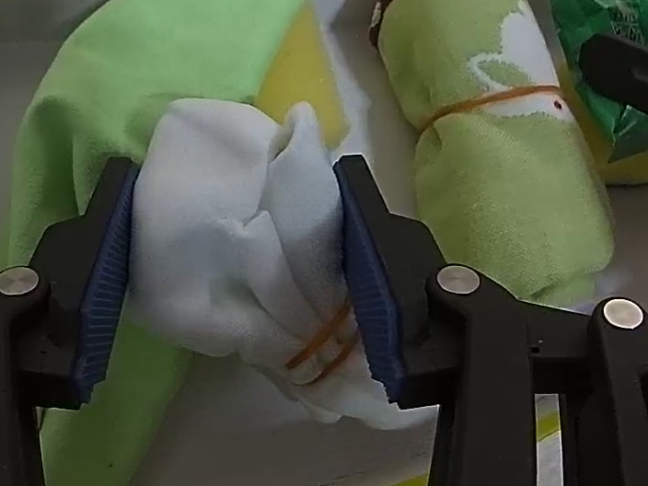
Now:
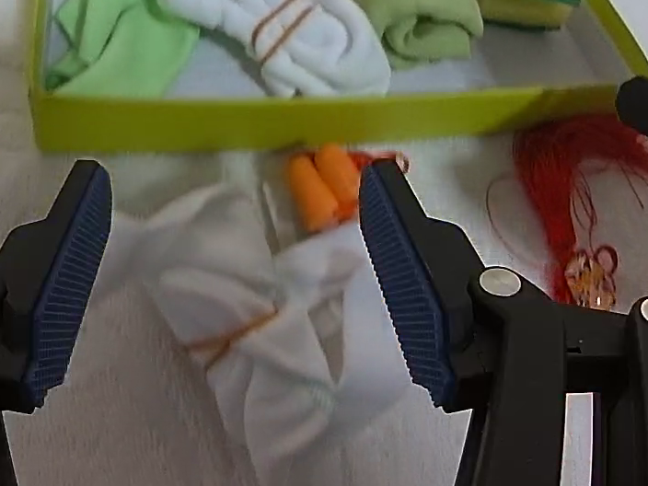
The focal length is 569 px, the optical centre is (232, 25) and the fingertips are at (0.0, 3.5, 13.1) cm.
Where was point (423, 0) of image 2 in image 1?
[556, 265]
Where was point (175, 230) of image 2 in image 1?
out of view
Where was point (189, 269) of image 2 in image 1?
out of view
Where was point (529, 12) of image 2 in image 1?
[643, 168]
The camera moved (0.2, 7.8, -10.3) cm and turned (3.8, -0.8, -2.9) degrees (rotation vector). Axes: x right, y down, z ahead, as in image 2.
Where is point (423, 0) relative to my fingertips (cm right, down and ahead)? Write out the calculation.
In image 1: (556, 265)
Lens distortion: too large to triangulate
Depth by eye: about 21.0 cm
Right of the camera: about 7.4 cm
Down from the camera: about -1.0 cm
From the fingertips = (right, down, depth) - fingertips = (7.4, -1.0, 21.0) - (0.0, 3.5, 13.1) = (7.4, -4.5, 7.9) cm
Between the fingers? no
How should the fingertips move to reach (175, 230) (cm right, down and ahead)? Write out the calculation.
In image 1: out of view, so can't triangulate
Depth by eye: about 14.4 cm
Right of the camera: about -1.5 cm
Down from the camera: about 5.5 cm
From the fingertips = (right, down, depth) - fingertips = (-1.5, 5.5, 14.4) - (0.0, 3.5, 13.1) = (-1.5, 2.0, 1.3) cm
Between the fingers? no
